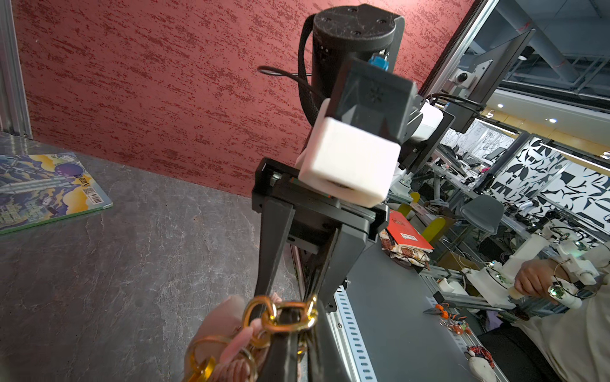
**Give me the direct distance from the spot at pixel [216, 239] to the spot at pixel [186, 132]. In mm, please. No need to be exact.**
319

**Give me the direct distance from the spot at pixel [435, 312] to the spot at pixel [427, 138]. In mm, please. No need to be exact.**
527

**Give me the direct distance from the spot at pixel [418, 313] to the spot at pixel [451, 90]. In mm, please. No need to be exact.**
654

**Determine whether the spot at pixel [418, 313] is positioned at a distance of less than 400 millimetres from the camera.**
No

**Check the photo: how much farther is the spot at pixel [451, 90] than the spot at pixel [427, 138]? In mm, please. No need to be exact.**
278

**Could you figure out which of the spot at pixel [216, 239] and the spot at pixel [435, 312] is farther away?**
spot at pixel [435, 312]

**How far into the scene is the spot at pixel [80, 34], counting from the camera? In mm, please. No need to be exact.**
483

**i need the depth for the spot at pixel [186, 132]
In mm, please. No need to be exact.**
632

